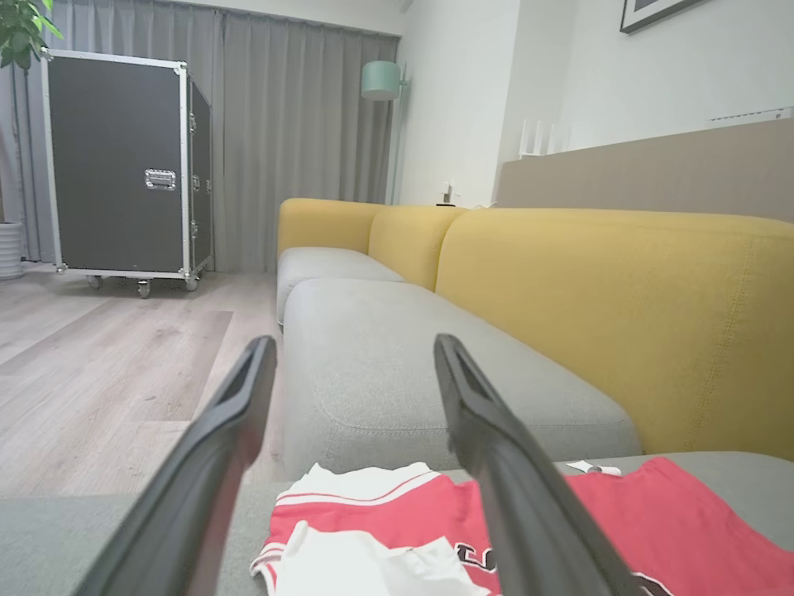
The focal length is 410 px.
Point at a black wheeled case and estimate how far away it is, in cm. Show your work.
Position in the image: (121, 165)
Opposite edges: (116, 277), (137, 57)
Apparent size = sqrt((137 - 116)^2 + (277 - 57)^2) = 221 px
Actual size: about 117.4 cm
Distance = focal length * actual size / apparent size = 410 * 117.4 / 221 = 217.8 cm
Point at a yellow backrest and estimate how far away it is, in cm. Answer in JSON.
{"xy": [650, 314], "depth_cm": 70.2}
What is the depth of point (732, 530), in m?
0.336
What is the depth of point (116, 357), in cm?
153.1
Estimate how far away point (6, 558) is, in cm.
27.4
